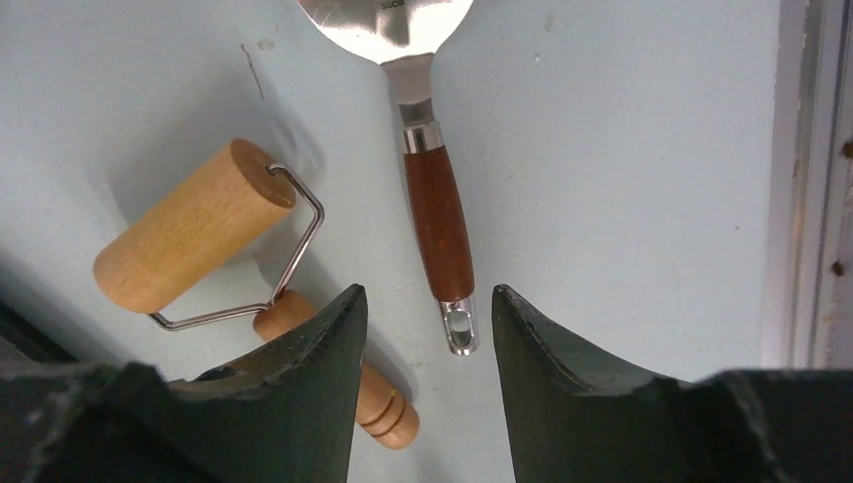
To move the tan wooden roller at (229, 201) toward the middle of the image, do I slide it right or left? right
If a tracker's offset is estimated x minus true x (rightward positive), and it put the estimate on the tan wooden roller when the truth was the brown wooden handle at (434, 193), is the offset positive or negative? negative
